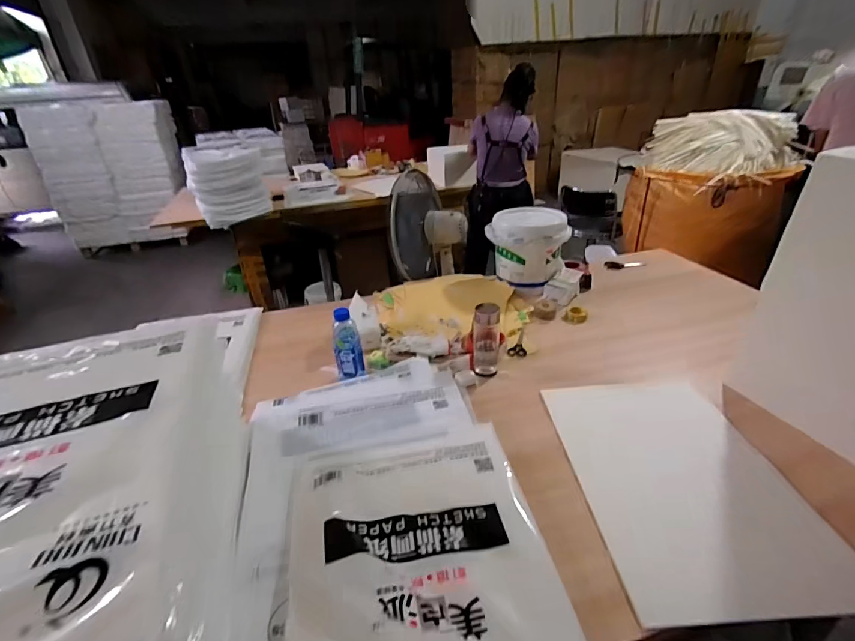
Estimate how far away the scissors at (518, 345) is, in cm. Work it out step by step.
Edge pixels: (522, 327), (522, 357)
True size parallel to the image plane ≈ 8.8 cm
Size in the image = 357 - 327 = 30 px
Focal length ≈ 420 px
Distance from the camera = focal length * true size / size in the image = 420 * 8.8 / 30 = 123.2 cm
